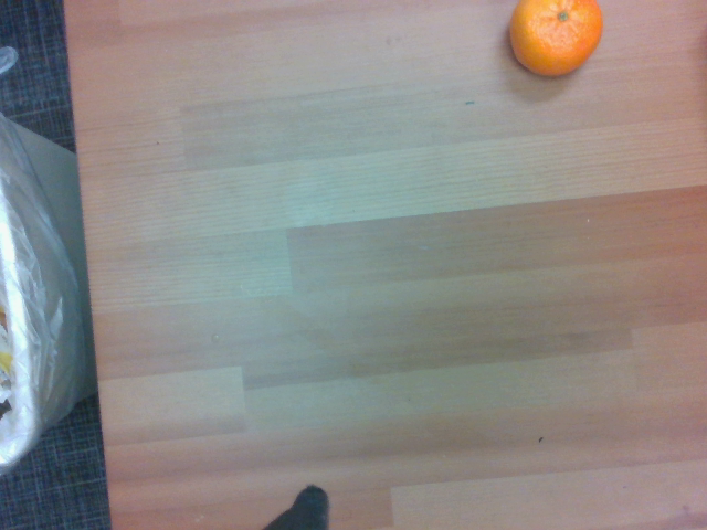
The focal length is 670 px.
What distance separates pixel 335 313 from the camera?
0.390 metres

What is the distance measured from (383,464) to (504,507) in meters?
0.073

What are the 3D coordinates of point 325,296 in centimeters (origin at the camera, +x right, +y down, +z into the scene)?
(-1.6, 1.8, 39.0)

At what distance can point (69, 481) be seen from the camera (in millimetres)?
994

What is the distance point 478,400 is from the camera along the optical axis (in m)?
0.389

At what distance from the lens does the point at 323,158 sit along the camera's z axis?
39.3cm

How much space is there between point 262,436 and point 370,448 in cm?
6.3

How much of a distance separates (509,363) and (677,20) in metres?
0.225

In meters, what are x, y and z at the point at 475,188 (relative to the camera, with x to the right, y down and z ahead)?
(0.072, -0.046, 0.393)

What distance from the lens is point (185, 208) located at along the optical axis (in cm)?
39.2

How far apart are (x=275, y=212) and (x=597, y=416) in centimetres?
22.1

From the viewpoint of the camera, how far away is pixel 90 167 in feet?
1.289

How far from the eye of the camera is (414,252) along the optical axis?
39.2 centimetres

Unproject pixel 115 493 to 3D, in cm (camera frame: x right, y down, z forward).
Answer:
(-13.7, 13.1, 38.9)

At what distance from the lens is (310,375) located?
0.389 metres

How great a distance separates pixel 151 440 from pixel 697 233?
1.109 feet

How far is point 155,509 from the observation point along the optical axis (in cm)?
38.8

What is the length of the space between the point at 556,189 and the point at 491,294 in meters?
0.072
